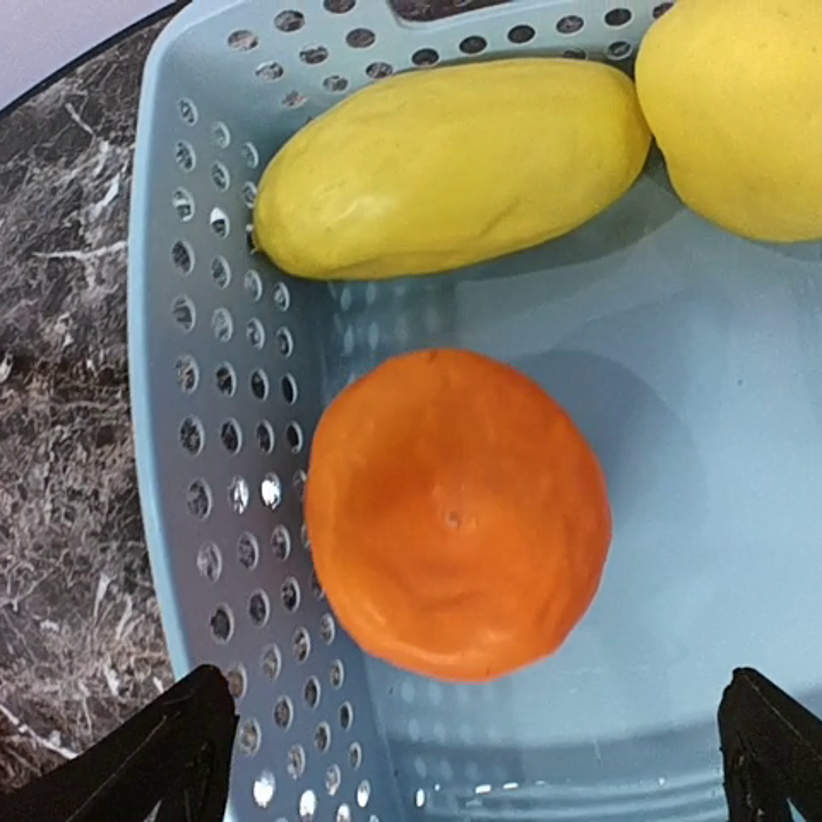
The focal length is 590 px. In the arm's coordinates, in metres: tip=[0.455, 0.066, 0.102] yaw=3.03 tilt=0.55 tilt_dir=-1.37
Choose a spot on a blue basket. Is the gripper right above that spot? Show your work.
Blue basket: pixel (201, 360)
Where the gripper would land: (502, 656)
Offset right in the image ≈ -0.073 m
Offset up in the image ≈ 0.067 m
Image right, in the arm's axes = (cos(yaw), sin(yaw)) = (cos(3.03), sin(3.03)) = (-0.994, 0.111)
Image up, in the arm's axes = (-sin(yaw), cos(yaw)) = (-0.111, -0.994)
Move = offset right · image right + offset up · image up = -0.073 · (-0.994, 0.111) + 0.067 · (-0.111, -0.994) = (0.065, -0.075) m
Goal = tip + move = (0.455, 0.066) + (0.065, -0.075) = (0.520, -0.009) m
Distance to move = √(0.065² + (-0.075)²) = 0.099 m
Lined up (within 0.02 m)? 0.099 ≥ 0.02, so no
